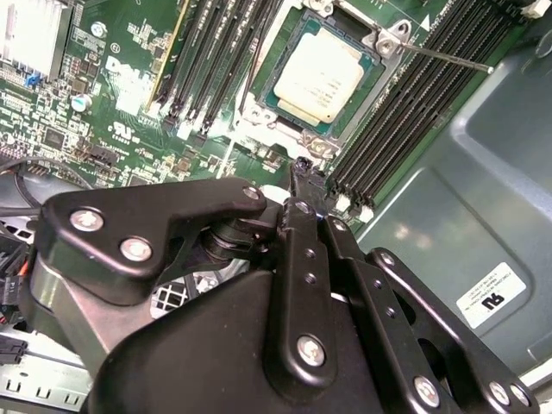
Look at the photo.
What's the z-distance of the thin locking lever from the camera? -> In this image, the depth of the thin locking lever is roughly 15.3 centimetres.
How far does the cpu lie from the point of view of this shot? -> The distance from the camera to the cpu is 19.8 centimetres.
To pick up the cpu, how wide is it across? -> The width across the cpu works out to 4.3 centimetres.
